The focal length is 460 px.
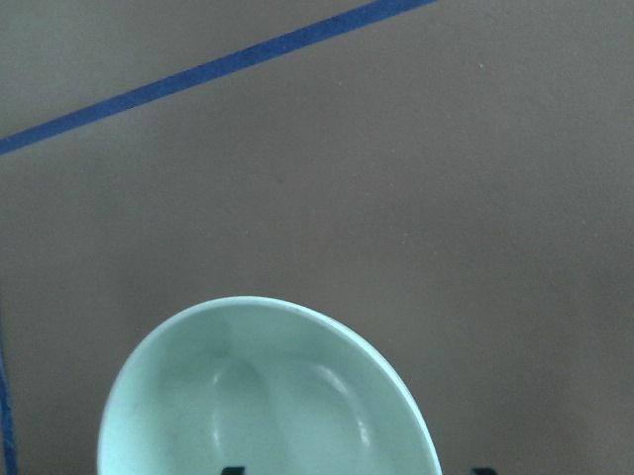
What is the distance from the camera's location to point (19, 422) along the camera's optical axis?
27.3cm

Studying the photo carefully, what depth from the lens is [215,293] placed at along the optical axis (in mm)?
236

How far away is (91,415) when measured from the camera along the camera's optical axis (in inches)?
10.08

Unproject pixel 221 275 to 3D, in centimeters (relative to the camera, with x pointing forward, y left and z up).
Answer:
(23.5, 5.0, -2.0)

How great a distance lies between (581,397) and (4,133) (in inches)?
13.70

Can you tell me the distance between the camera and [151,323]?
247 millimetres

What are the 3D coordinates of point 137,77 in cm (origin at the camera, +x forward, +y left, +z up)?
(25.9, 10.2, 9.0)

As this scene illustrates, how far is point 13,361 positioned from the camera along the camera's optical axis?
0.28 meters

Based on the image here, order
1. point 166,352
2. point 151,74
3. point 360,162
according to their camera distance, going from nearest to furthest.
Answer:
point 166,352, point 360,162, point 151,74

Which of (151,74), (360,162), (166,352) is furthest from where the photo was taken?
(151,74)

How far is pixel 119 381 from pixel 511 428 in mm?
160

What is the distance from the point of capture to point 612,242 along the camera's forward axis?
0.18 metres

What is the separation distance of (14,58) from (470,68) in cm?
27.9

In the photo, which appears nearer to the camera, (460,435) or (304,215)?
(460,435)

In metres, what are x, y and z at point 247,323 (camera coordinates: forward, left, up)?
(0.185, 0.029, -0.035)

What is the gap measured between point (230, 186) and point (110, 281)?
90mm

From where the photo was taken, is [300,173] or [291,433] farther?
[300,173]

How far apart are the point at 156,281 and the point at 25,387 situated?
0.371 ft

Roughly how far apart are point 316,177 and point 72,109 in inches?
6.36

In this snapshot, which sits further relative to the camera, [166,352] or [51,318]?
[51,318]

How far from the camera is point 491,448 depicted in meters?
0.19

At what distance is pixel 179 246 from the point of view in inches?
9.62

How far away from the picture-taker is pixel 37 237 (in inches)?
10.90
